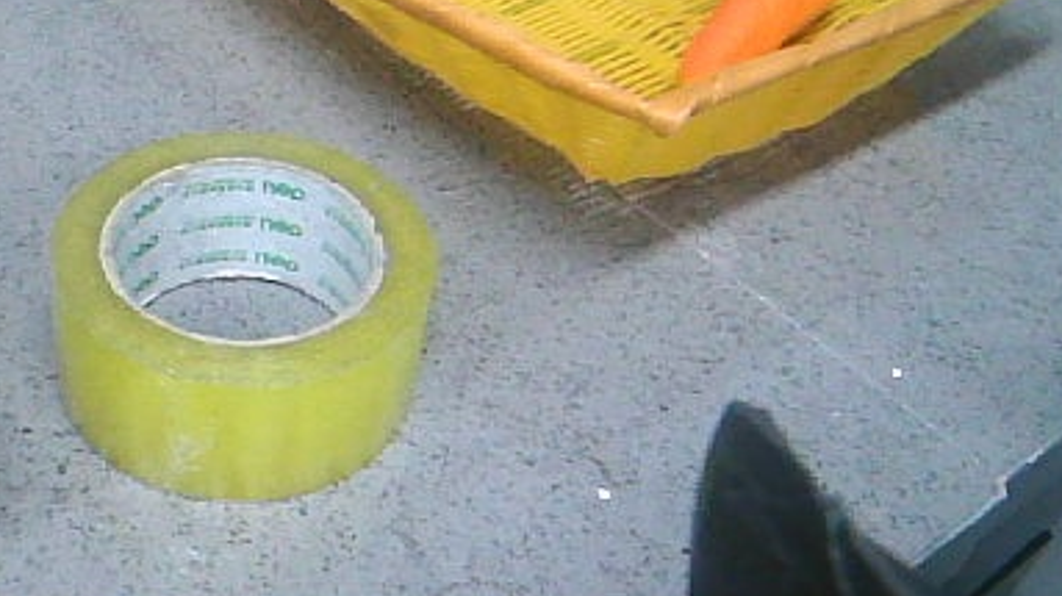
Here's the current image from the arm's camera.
Left or right: which way does the yellow basket @ x=555, y=18 travel to reach the tape in this shot?
left

Is the tape too wide to fit between the fingers when they open to 2.9 in? Answer yes or no.
yes

When the tape is moved to the yellow basket @ x=555, y=18, is the motion up or down in the image?
up

Taking the tape as the reference, is the yellow basket @ x=555, y=18 farther or closer from the camera's point of view?
farther

